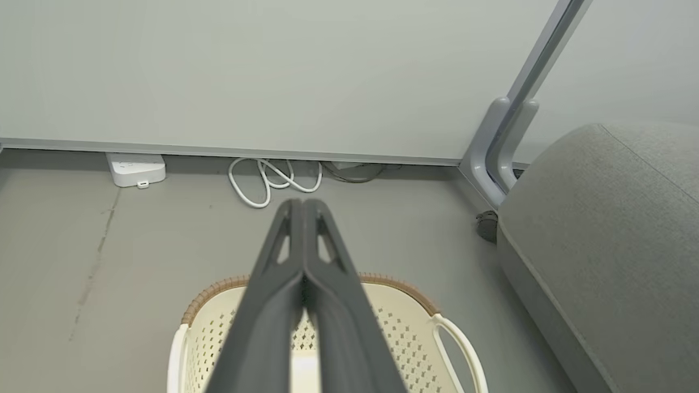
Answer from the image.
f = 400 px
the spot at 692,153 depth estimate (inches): 20
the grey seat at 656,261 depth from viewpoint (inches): 18
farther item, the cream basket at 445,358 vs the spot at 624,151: spot at 624,151
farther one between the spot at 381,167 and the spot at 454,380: spot at 381,167
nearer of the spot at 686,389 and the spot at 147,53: spot at 686,389
